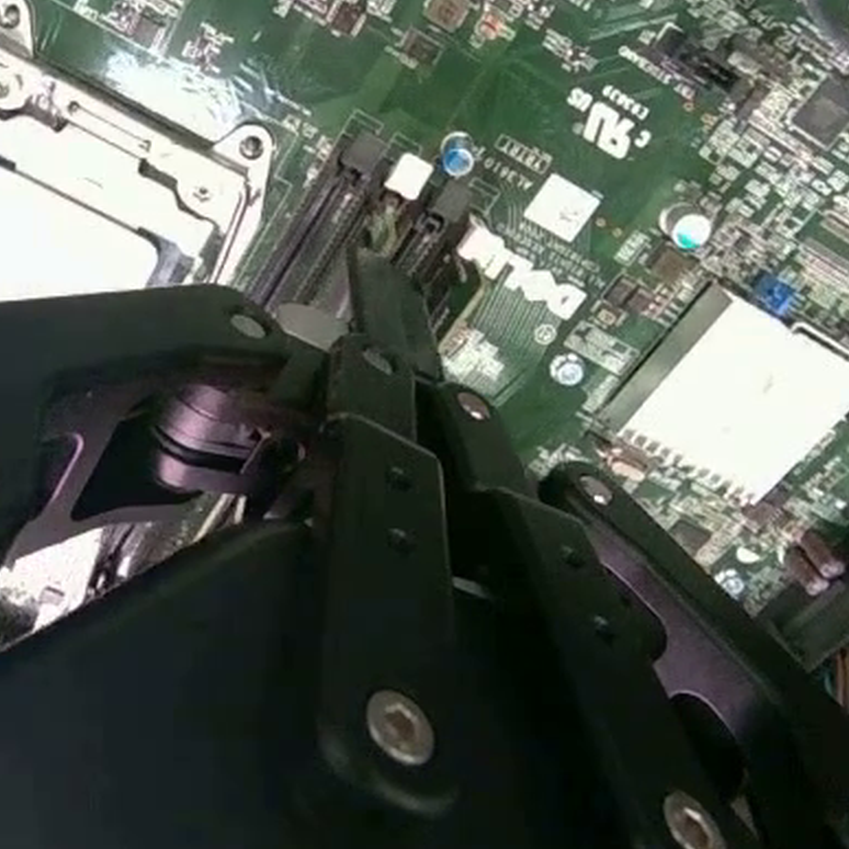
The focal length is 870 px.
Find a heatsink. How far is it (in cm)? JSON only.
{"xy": [731, 387], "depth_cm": 20.4}
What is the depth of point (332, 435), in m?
0.10
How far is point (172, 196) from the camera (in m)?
0.19
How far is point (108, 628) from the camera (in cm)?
6.9
